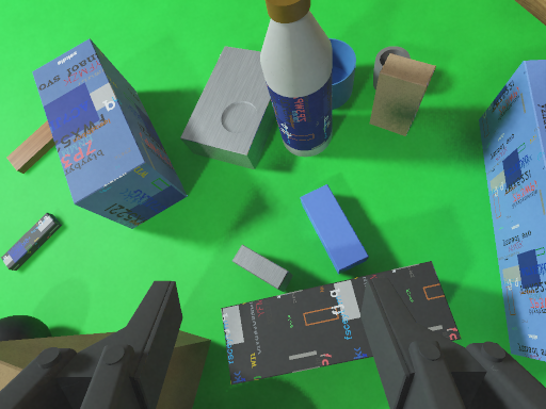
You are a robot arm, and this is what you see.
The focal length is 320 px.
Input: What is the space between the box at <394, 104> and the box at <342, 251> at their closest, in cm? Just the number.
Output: 10
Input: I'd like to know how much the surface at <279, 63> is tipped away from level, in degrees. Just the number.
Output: 66
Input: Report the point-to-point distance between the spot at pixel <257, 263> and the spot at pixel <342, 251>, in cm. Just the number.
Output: 8
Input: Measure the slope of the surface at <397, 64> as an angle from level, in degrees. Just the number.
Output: 0
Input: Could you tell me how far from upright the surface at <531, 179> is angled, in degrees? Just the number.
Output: 0
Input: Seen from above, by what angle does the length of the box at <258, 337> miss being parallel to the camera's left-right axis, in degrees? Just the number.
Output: 12
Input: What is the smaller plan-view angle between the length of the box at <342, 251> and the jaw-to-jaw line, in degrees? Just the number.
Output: 66
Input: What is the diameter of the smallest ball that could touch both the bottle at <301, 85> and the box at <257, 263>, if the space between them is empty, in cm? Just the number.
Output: 12
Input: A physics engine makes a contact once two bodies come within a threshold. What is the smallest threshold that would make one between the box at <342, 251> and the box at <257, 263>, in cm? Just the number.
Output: 4
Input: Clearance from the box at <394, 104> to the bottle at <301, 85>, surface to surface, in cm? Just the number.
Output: 4
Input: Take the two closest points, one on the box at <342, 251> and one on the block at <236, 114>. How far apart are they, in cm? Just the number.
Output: 7
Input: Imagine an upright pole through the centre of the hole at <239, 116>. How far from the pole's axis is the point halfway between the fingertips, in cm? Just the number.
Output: 21
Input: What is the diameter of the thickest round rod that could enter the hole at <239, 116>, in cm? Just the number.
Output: 4
